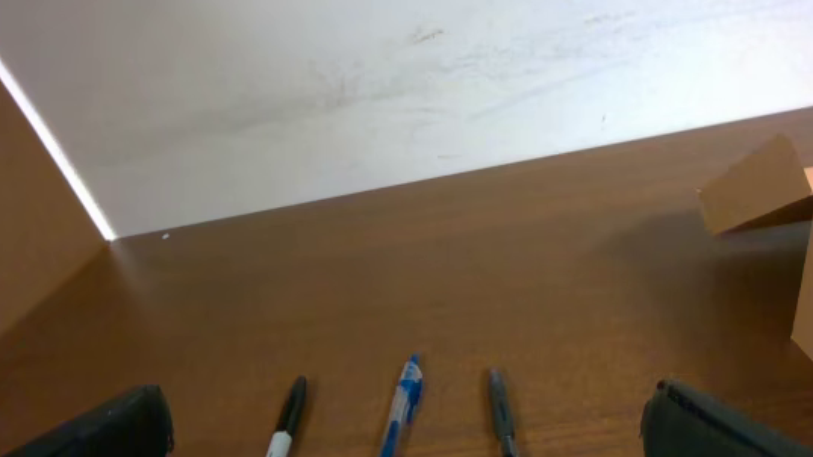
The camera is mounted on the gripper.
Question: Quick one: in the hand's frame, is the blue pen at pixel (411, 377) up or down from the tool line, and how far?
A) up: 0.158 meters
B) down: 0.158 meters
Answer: B

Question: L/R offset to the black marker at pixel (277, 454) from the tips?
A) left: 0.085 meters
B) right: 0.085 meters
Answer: A

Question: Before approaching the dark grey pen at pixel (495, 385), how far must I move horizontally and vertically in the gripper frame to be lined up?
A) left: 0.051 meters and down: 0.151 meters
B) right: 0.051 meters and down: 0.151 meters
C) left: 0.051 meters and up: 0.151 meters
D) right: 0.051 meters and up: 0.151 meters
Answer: B

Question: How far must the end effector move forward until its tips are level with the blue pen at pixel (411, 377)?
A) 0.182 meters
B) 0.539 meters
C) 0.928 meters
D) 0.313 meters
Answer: A

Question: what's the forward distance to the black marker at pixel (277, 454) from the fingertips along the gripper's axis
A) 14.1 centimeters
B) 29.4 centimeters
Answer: A

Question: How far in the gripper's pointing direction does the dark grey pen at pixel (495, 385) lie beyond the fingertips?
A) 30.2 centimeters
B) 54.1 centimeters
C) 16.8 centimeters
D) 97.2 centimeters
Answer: C

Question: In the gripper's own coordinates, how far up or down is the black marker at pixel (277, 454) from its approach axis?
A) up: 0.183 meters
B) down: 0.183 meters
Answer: B

